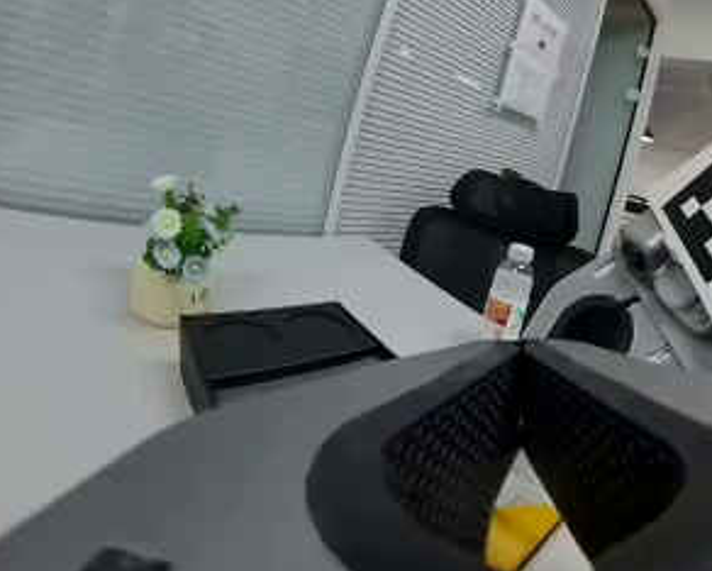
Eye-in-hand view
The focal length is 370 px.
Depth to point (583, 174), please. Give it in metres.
2.15
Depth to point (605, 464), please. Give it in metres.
0.07
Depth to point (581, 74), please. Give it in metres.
1.32
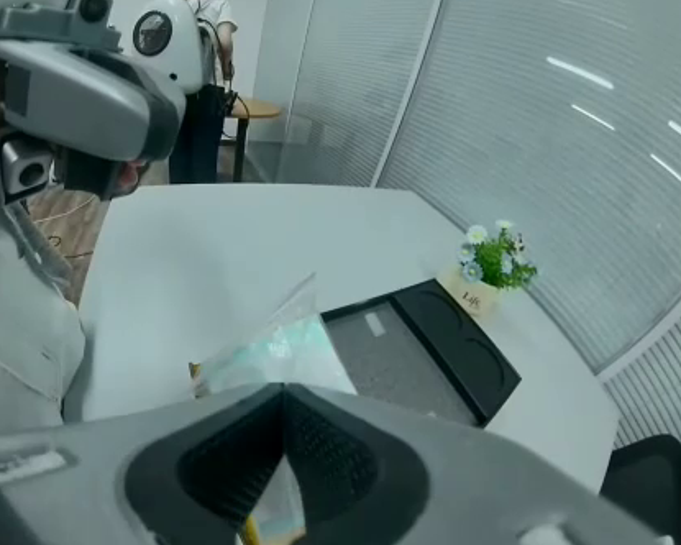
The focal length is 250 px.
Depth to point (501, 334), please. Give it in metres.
0.51
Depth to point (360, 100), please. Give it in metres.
1.15
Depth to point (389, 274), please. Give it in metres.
0.52
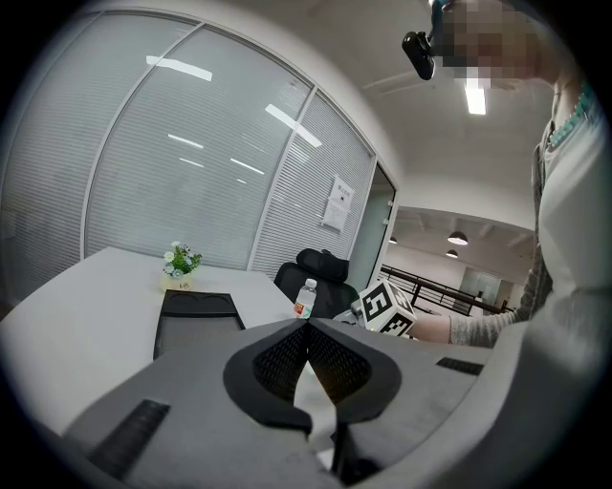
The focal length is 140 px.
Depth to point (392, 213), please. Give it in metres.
2.25
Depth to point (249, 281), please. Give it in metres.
0.80
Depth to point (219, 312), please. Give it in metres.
0.34
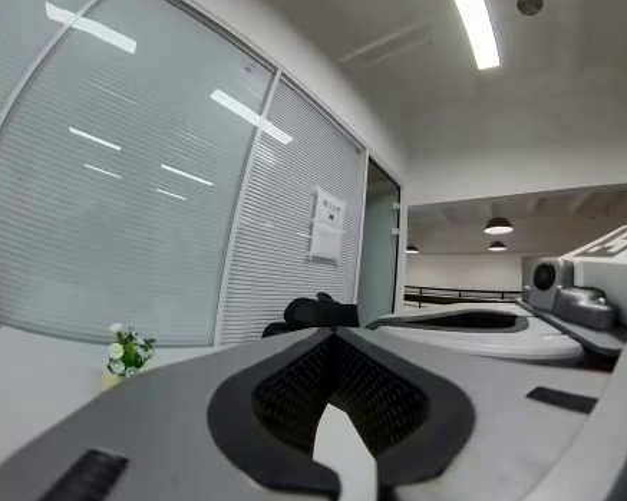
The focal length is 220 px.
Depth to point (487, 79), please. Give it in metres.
1.65
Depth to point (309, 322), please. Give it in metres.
1.01
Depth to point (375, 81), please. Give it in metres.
2.04
